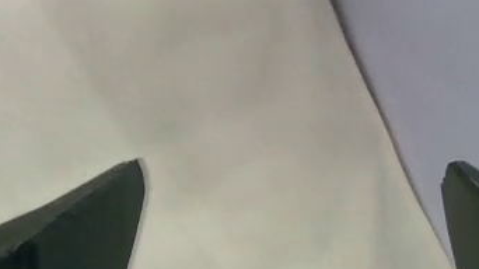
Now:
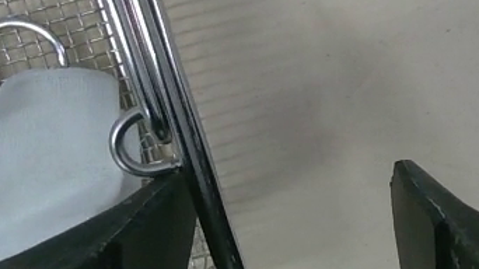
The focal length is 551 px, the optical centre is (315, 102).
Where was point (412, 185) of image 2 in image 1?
on the gripper
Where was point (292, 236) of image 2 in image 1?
out of view
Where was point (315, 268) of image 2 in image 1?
out of view
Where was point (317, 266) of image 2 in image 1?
out of view
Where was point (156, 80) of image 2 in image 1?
out of view
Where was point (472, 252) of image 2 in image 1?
on the gripper
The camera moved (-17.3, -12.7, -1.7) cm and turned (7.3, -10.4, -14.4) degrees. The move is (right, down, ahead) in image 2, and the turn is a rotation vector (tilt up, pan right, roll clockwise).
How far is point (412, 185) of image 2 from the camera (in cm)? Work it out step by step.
Same point in image 1: it moves with the camera, so can't triangulate
Depth by eye ≈ 12.0 cm
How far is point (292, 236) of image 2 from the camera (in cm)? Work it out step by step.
Same point in image 1: out of view, so can't triangulate
Depth by eye ≈ 20.6 cm
